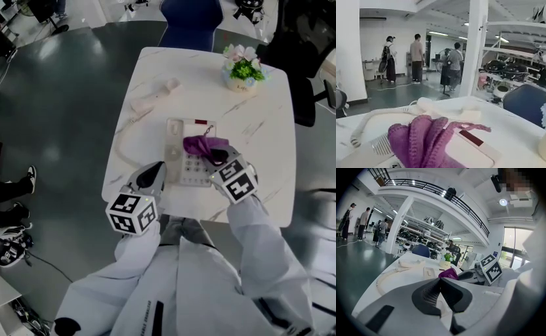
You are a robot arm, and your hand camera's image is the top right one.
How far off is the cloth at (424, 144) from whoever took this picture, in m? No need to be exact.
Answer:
Close to 0.09 metres.
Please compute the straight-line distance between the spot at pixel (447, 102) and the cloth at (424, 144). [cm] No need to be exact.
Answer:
Roughly 41 centimetres in a straight line.
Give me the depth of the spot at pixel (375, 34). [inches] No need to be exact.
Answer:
I'd say 158 inches.
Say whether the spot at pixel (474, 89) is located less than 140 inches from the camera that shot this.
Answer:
Yes
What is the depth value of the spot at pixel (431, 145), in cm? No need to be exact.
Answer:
It's 9 centimetres away.
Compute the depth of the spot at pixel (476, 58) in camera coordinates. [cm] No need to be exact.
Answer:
It's 208 centimetres away.
